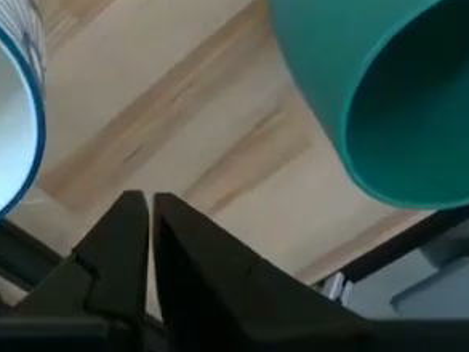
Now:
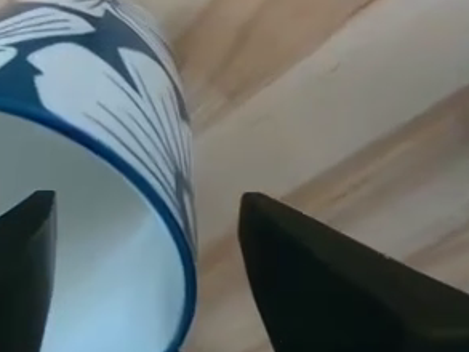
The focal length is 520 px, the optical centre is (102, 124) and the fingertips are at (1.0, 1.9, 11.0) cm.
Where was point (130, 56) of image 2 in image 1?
out of view
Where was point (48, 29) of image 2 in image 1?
out of view
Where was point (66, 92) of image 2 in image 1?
out of view
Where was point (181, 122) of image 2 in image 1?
[30, 8]
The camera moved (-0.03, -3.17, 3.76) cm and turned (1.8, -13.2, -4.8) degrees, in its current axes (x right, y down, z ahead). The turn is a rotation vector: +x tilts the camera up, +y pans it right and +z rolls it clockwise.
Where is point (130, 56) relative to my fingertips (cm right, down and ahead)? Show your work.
In image 1: out of view, so can't triangulate
Depth ~ 12.9 cm
Right of the camera = (x - centre x) * depth / focal length = (130 - 102) * 12.9 / 520 = 0.7 cm
Down from the camera = (y - centre y) * depth / focal length = (56 - 124) * 12.9 / 520 = -1.7 cm
Offset = (right, down, depth) - fingertips = (0.7, -1.7, 12.9) - (1.0, 1.9, 11.0) = (-0.3, -3.6, 1.9) cm
Between the fingers? no
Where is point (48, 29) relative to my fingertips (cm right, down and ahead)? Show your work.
In image 1: out of view, so can't triangulate
Depth ~ 12.1 cm
Right of the camera = (x - centre x) * depth / focal length = (48 - 102) * 12.1 / 520 = -1.3 cm
Down from the camera = (y - centre y) * depth / focal length = (29 - 124) * 12.1 / 520 = -2.2 cm
Offset = (right, down, depth) - fingertips = (-1.3, -2.2, 12.1) - (1.0, 1.9, 11.0) = (-2.3, -4.1, 1.1) cm
Between the fingers? no
